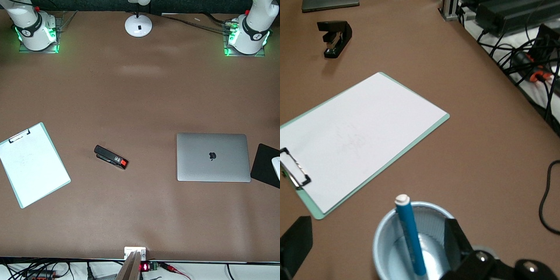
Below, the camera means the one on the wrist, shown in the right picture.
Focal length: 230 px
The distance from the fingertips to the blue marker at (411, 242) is 8.9 cm.
